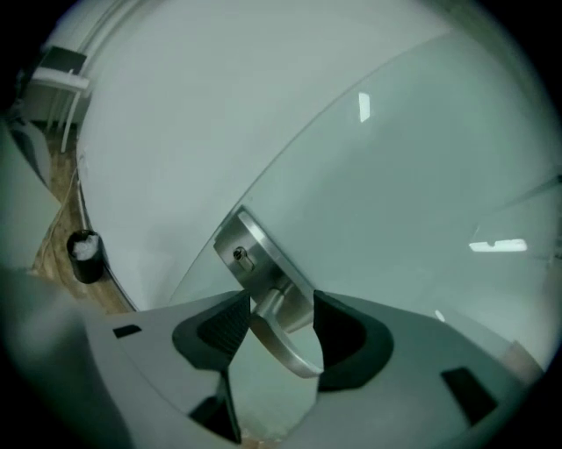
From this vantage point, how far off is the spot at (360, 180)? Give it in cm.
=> The spot at (360, 180) sits about 15.4 cm away.
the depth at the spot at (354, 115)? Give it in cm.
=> Roughly 14.5 cm from the viewpoint.
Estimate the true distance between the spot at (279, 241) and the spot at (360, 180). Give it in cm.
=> I get 14.0 cm.
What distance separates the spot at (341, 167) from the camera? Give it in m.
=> It's roughly 0.159 m from the lens.
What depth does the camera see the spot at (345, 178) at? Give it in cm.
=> Roughly 15.9 cm.
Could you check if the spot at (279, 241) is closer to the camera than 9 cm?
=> no
